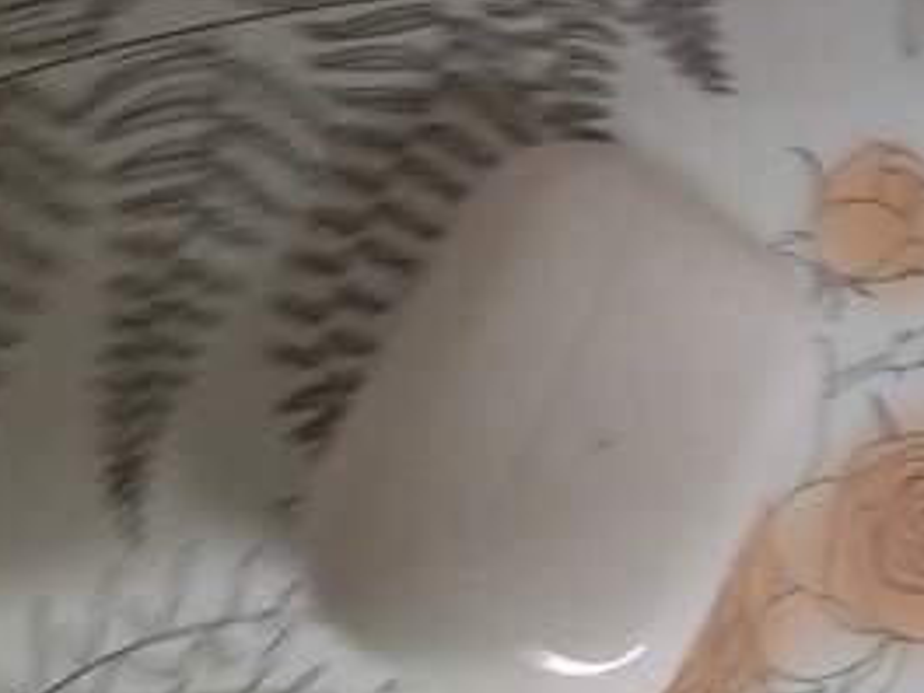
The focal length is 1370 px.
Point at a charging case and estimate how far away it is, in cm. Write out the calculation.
Position in the image: (565, 439)
Endpoints: (417, 679), (715, 209)
Span in pixels = √((715 - 417)² + (679 - 209)²) = 557 px
Physical span ≈ 5.9 cm
Depth = focal length · physical span / span in pixels = 1370 · 5.9 / 557 = 14.5 cm
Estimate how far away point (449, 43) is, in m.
0.158
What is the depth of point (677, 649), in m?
0.144
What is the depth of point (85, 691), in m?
0.145
